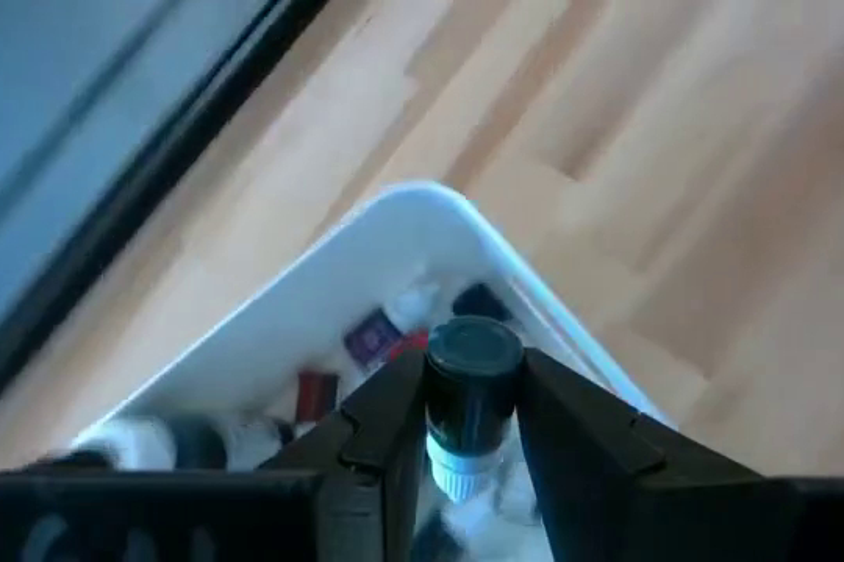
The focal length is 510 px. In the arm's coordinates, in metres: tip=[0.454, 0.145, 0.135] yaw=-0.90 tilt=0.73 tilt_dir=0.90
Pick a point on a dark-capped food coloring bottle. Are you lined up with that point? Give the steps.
Dark-capped food coloring bottle: pixel (468, 392)
Going straight down, the gripper lands at: (478, 374)
Gap right in the picture ≈ -0.001 m
Gap up in the picture ≈ -0.007 m
Picture right, in the arm's axes = (cos(yaw), sin(yaw)) = (cos(-0.90), sin(-0.90)) = (0.622, -0.783)
Picture up, in the arm's axes = (-sin(yaw), cos(yaw)) = (0.783, 0.622)
Move = gap right × picture right + gap up × picture up = -0.001 × (0.622, -0.783) + (-0.007) × (0.783, 0.622) = (-0.006, -0.004) m
Goal = tip + move = (0.454, 0.145) + (-0.006, -0.004) = (0.448, 0.141) m
Length of the move = √((-0.006)² + (-0.004)²) = 0.007 m
Lined up (within 0.02 m)? 0.007 < 0.02, so yes
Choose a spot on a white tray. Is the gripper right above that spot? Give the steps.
White tray: pixel (399, 220)
Going straight down, the gripper lands at: (478, 374)
Gap right in the picture ≈ -0.030 m
Gap up in the picture ≈ 0.061 m
Picture right, in the arm's axes = (cos(yaw), sin(yaw)) = (cos(-0.90), sin(-0.90)) = (0.622, -0.783)
Picture up, in the arm's axes = (-sin(yaw), cos(yaw)) = (0.783, 0.622)
Move = gap right × picture right + gap up × picture up = -0.030 × (0.622, -0.783) + 0.061 × (0.783, 0.622) = (0.029, 0.061) m
Goal = tip + move = (0.454, 0.145) + (0.029, 0.061) = (0.483, 0.206) m
Length of the move = √(0.029² + 0.061²) = 0.068 m
Lined up (within 0.02 m)? 0.068 ≥ 0.02, so no
